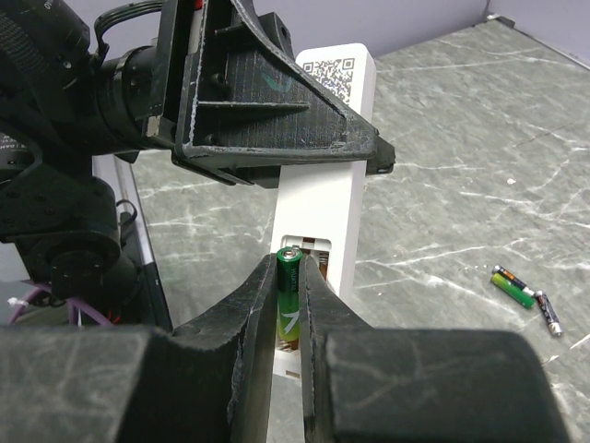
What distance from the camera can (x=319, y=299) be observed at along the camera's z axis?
0.10 m

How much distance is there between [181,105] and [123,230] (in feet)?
0.99

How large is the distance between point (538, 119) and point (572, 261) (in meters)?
0.24

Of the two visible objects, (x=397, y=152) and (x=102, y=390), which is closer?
(x=102, y=390)

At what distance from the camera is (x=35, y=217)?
0.782 feet

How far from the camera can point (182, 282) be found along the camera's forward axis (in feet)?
1.30

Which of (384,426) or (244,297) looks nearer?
(384,426)

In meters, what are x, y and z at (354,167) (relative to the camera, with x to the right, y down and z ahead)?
(0.023, -0.022, 0.156)

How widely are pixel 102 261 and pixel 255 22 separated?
9.00 inches

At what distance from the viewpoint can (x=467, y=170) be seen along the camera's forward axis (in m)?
0.47

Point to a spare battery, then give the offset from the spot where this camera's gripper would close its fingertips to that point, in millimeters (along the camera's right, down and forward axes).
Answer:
(513, 287), offset (216, 50, 210)

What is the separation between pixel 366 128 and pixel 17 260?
27.7 centimetres

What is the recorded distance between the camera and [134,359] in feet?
0.11

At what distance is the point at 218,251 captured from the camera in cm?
41.6

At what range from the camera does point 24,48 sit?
0.549ft

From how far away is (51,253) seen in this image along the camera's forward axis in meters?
0.27

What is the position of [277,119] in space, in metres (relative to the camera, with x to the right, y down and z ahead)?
(-0.011, -0.045, 0.162)

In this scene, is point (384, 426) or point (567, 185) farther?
point (567, 185)

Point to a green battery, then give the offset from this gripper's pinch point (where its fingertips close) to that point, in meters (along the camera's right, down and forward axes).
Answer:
(288, 297), offset (0.000, 0.013, -0.003)
